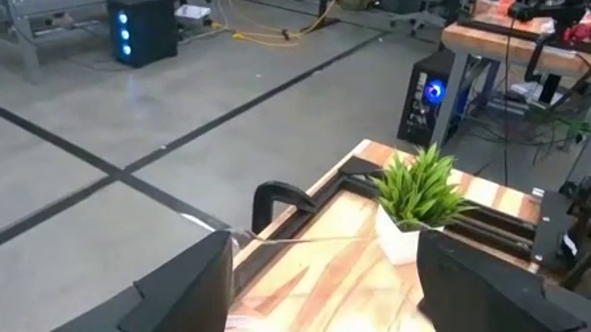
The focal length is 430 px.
The camera's distance to the point at (x=172, y=151) comes out to 7.8 feet.
The camera's distance to the point at (x=349, y=113) comes out to 9.8 feet.
The camera's distance to the point at (x=327, y=86) comes out to 11.0 feet.
The camera's distance to the point at (x=198, y=114) comes out to 9.2 feet.
The camera's distance to the point at (x=180, y=56) comes out to 12.1 feet.
The camera's distance to the point at (x=558, y=36) comes out to 5.2 feet.
